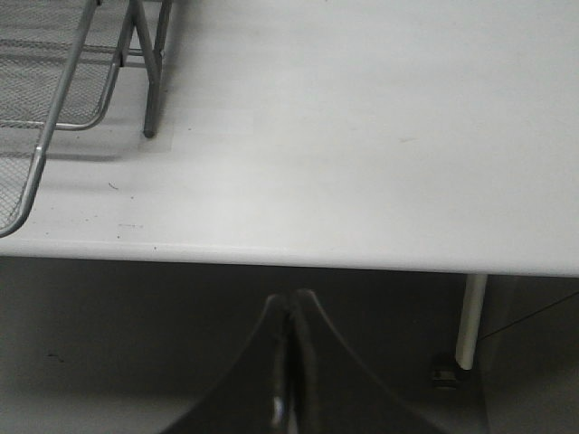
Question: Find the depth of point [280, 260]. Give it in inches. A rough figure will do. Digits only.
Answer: 15

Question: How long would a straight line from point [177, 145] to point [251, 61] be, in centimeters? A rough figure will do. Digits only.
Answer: 12

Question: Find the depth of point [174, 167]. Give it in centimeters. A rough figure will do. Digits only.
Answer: 40

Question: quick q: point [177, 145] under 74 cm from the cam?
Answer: Yes.

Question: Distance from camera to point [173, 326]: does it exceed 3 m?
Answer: No.

